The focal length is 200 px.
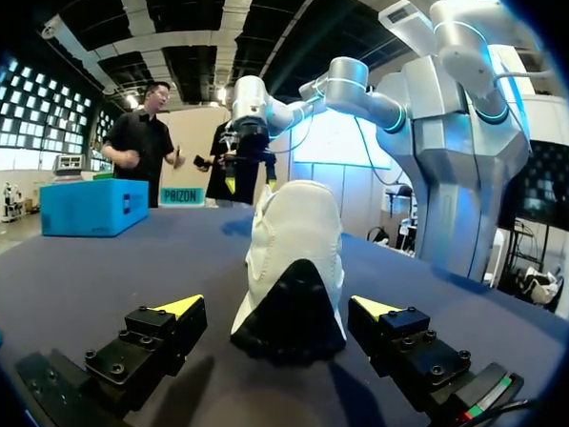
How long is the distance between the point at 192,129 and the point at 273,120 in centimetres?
204.4

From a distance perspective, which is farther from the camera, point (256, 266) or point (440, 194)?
point (440, 194)

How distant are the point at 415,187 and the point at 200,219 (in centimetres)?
82.6

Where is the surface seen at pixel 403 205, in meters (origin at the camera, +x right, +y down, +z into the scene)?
(1.770, -0.138, 2.625)

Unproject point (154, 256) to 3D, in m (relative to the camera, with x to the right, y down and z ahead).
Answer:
(-0.221, 0.072, 0.287)

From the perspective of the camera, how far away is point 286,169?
2.32 m

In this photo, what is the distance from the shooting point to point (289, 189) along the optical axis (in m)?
0.12

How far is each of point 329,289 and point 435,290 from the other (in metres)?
0.23

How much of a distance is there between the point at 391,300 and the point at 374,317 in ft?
0.54

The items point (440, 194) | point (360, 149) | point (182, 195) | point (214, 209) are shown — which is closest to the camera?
point (440, 194)

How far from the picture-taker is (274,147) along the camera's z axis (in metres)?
2.28

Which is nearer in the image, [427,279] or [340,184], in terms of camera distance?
[427,279]

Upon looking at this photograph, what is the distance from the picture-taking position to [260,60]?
4.12 metres

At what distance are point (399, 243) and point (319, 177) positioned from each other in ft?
4.62

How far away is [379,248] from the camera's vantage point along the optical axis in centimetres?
44.1

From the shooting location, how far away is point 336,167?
2.54 metres

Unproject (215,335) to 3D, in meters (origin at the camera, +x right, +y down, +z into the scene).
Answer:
(-0.057, 0.100, 0.138)

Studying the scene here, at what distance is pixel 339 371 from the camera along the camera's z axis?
106 mm

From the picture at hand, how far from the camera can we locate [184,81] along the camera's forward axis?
4.31 m

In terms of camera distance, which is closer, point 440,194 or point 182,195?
point 440,194

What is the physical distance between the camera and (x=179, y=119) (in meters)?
2.10

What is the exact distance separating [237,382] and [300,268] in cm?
8.8

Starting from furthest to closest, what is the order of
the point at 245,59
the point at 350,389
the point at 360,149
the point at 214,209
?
the point at 245,59, the point at 360,149, the point at 214,209, the point at 350,389
